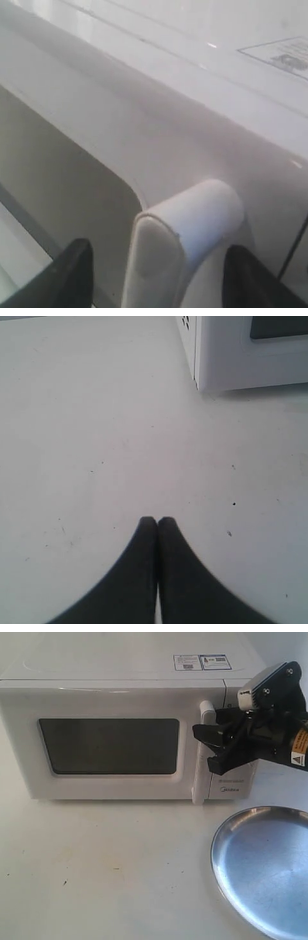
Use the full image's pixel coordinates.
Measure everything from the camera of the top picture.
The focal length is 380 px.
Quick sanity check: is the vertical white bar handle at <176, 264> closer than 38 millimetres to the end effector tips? yes
